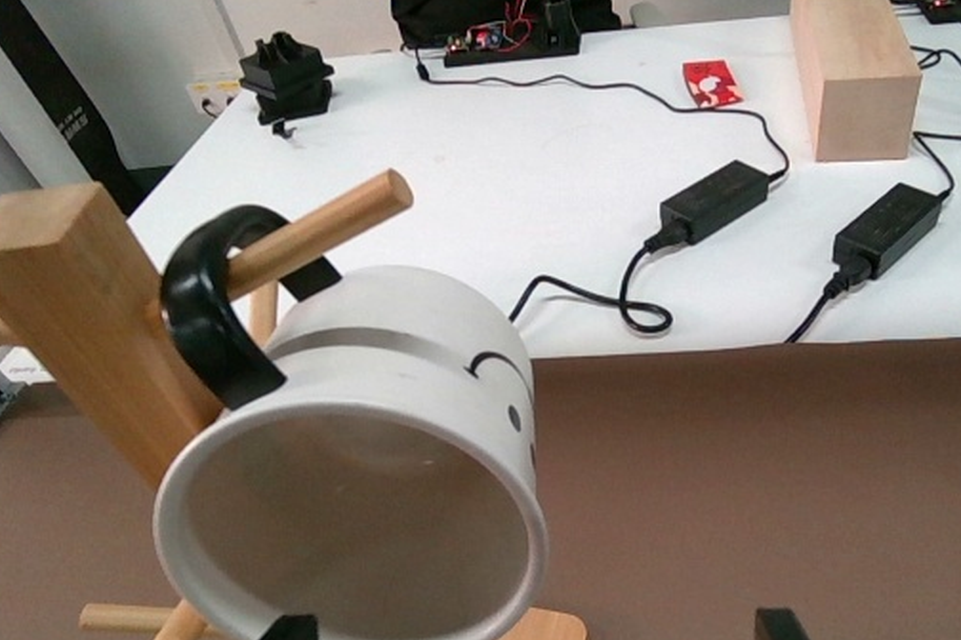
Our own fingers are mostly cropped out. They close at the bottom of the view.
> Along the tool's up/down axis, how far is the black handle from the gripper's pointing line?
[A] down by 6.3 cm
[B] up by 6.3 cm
[B]
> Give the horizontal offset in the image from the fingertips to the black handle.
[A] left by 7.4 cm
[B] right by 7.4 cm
[A]
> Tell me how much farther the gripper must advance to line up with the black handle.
0.8 cm.
